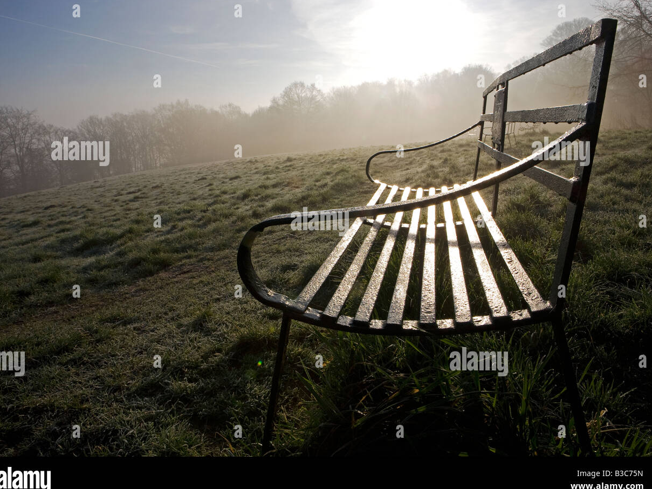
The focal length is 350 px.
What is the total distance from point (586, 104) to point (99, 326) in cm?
293

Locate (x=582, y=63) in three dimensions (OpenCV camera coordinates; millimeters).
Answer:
(16015, -11308, 22310)

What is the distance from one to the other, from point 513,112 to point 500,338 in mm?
1645

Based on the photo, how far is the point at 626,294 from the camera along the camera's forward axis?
75.1 inches

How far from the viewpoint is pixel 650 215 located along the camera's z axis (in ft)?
9.42

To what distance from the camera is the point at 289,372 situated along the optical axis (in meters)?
1.81

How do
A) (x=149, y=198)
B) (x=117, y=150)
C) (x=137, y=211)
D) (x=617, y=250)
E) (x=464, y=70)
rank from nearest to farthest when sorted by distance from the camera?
1. (x=617, y=250)
2. (x=137, y=211)
3. (x=149, y=198)
4. (x=117, y=150)
5. (x=464, y=70)

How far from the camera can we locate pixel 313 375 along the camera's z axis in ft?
5.89

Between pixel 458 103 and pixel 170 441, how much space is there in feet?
172

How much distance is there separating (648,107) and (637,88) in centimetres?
168

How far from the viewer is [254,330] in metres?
2.11

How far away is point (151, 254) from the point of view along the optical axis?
389 cm

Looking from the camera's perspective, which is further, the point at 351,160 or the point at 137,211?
the point at 351,160

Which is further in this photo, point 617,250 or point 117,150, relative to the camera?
point 117,150

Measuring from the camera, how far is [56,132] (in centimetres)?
4316

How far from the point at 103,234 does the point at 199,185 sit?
4129 mm

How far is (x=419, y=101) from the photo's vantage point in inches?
1876

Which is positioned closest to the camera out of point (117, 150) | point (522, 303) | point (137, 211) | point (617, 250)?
point (522, 303)

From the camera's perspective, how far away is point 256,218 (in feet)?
16.4

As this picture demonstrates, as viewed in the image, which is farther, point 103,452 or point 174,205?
point 174,205

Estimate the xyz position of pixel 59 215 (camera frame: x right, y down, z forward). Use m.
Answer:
(-5.85, -0.63, 7.60)

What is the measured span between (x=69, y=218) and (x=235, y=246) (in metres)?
5.27

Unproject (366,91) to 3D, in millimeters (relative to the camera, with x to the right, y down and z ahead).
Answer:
(5391, -20478, 47250)
